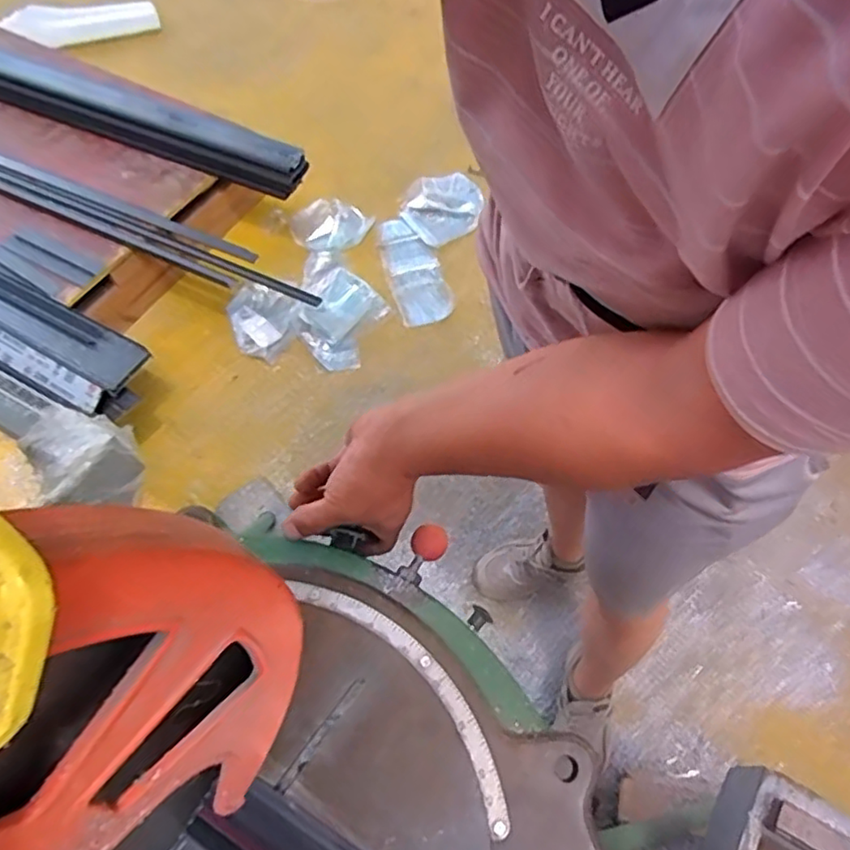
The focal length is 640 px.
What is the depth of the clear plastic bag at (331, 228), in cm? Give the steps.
Edge pixels: (289, 223), (372, 223)
Real size: about 22.0 cm
Apparent size = 372 - 289 = 83 px
Distance from the camera = focal length * real size / apparent size = 640 * 22.0 / 83 = 169.6 cm
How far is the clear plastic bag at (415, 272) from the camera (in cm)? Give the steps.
Edge pixels: (392, 219), (434, 323)
Real size: about 29.2 cm
Apparent size = sqrt((434 - 392)^2 + (323 - 219)^2) = 112 px
Distance from the camera = focal length * real size / apparent size = 640 * 29.2 / 112 = 166.9 cm
